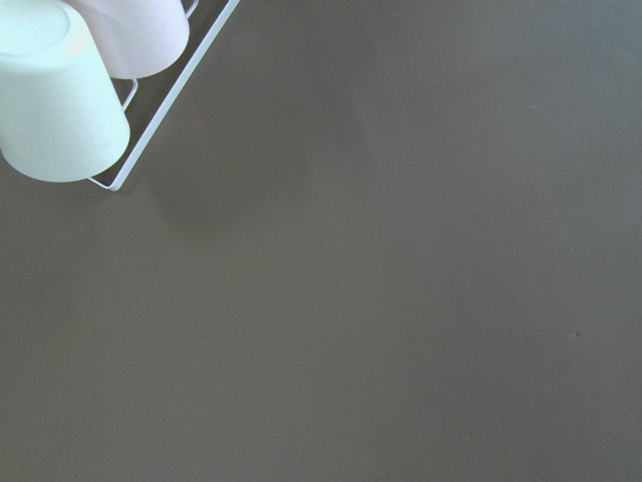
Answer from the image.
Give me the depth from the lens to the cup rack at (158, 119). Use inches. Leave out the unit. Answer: 14.9
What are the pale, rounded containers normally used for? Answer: Holding drinks
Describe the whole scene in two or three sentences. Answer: Two pale cups stand upside down at a white wire rack in the top left corner. The rest of the view is a plain, dark grey-brown surface with a few tiny specks, and it is otherwise empty.
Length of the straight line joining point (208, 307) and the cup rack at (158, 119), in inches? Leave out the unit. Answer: 6.2
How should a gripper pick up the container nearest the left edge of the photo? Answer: Grip its sides gently and lift straight up
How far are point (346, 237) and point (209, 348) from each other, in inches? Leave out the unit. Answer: 5.6
